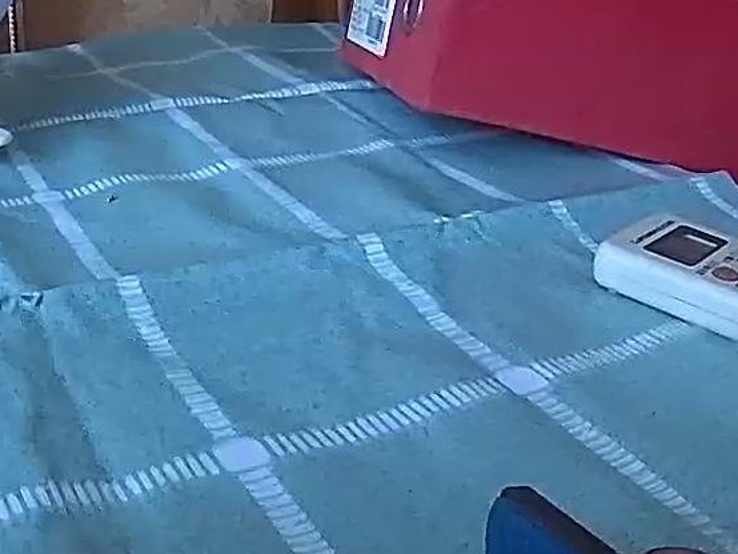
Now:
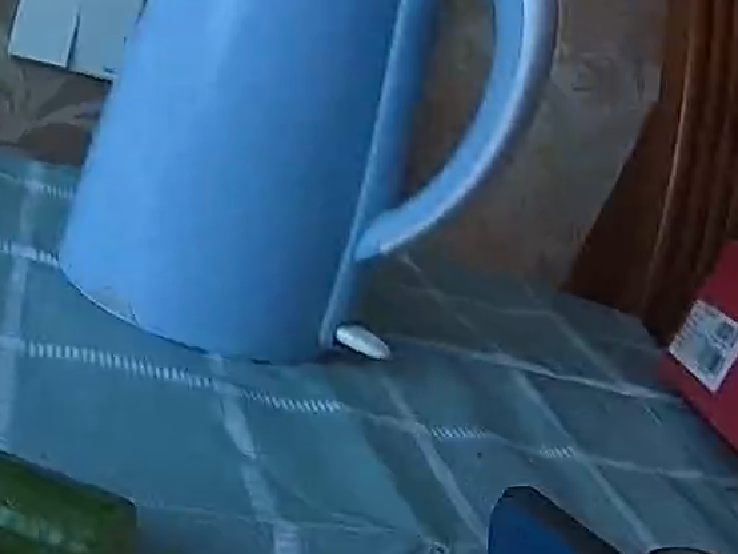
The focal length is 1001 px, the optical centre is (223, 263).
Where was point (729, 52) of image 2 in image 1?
out of view
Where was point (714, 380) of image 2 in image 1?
[381, 45]
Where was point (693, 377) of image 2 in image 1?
[366, 52]
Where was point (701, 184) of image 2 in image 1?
out of view
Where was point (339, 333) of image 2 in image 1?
out of view
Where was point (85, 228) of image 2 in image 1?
out of view
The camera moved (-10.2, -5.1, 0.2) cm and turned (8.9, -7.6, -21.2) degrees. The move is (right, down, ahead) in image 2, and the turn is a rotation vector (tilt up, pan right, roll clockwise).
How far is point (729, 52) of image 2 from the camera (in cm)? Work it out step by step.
Match in image 1: out of view, so can't triangulate
Depth by eye ≈ 75.9 cm
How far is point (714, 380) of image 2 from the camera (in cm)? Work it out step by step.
Match in image 1: (381, 45)
Lens distortion: too large to triangulate
Depth by eye ≈ 50.8 cm
